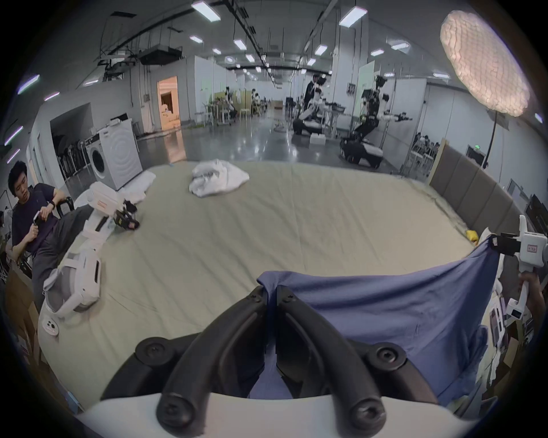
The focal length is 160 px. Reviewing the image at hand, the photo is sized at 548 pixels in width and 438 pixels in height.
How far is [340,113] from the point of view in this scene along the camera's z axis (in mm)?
3003

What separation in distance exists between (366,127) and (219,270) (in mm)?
2706

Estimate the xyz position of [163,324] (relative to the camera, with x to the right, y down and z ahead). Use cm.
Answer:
(-21.2, 20.2, 21.9)

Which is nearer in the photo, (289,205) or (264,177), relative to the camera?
(289,205)

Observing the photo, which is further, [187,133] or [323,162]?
[187,133]

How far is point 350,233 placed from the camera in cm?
43.4

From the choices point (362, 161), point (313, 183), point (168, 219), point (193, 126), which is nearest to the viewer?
point (168, 219)

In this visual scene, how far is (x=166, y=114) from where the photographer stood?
14.986ft

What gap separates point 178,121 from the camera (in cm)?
490.6

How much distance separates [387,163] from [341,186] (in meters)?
2.814

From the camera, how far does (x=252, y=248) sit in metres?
0.381

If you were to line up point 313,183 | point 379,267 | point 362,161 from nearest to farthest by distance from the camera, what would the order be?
point 379,267, point 313,183, point 362,161

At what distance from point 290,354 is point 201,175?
0.639 metres

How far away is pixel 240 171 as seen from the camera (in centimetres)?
66.1

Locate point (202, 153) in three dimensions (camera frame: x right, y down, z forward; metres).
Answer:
(-1.274, -1.162, 2.523)

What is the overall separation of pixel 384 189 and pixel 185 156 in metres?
2.946

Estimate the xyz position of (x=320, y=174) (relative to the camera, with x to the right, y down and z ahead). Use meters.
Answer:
(0.218, -0.215, 0.725)

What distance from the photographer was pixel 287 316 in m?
0.075

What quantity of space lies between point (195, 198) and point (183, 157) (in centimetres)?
254.2

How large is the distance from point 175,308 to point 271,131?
430.9cm

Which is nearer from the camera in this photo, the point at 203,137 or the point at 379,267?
the point at 379,267

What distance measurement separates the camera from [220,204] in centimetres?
50.7

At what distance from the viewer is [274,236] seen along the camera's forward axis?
1.359 ft
